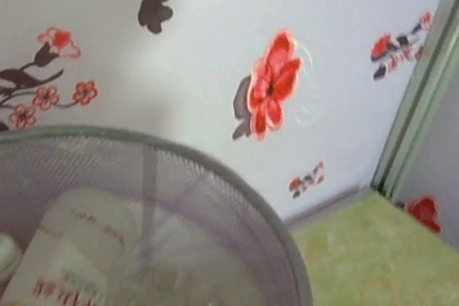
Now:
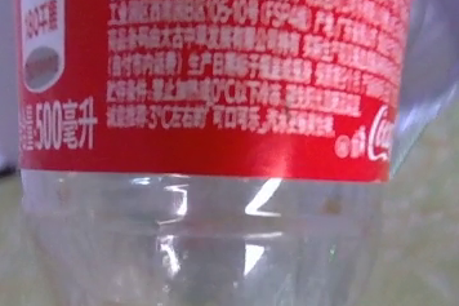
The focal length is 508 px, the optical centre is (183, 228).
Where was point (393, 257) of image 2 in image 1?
out of view
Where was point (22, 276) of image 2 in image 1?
out of view
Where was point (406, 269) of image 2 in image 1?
out of view
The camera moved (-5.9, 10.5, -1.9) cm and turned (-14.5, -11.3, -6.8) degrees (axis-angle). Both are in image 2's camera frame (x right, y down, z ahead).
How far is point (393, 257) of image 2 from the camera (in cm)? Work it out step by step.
Same point in image 1: out of view, so can't triangulate
Depth by eye ≈ 49.4 cm
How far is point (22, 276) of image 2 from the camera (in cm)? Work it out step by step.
Same point in image 1: out of view, so can't triangulate
Depth by eye ≈ 49.3 cm
